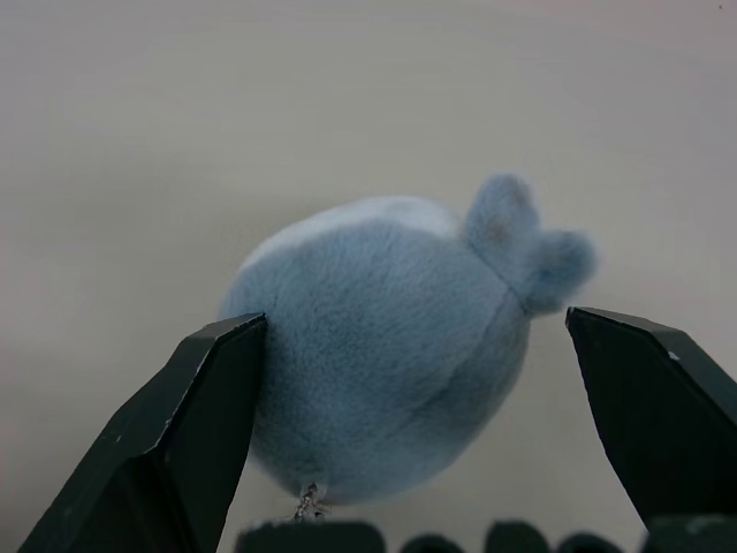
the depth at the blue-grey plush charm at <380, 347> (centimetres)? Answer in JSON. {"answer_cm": 9.0}
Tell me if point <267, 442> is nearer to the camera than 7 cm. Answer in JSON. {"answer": false}
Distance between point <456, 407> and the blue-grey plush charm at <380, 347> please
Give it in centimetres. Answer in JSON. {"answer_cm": 2.0}
